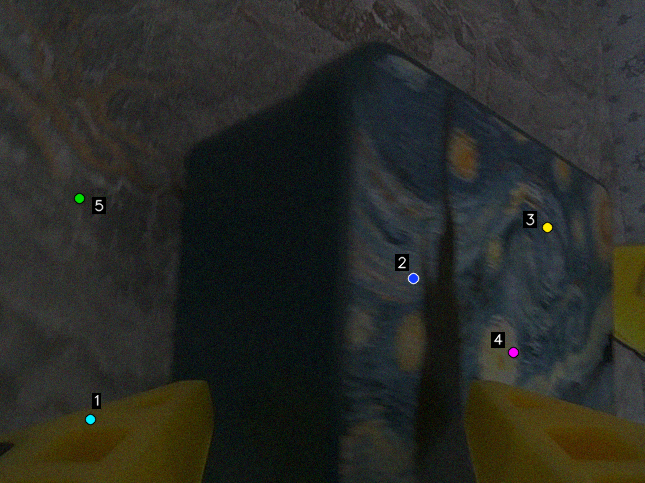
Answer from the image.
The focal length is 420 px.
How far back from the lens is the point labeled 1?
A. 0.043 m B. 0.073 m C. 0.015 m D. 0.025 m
B

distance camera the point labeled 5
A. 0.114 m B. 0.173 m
A

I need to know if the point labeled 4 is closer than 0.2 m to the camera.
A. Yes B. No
A

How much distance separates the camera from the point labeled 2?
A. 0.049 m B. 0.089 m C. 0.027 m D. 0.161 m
B

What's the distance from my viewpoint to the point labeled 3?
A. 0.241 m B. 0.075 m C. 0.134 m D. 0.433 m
C

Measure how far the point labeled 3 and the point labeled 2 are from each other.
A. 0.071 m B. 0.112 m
A

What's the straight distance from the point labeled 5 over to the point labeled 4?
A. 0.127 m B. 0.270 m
A

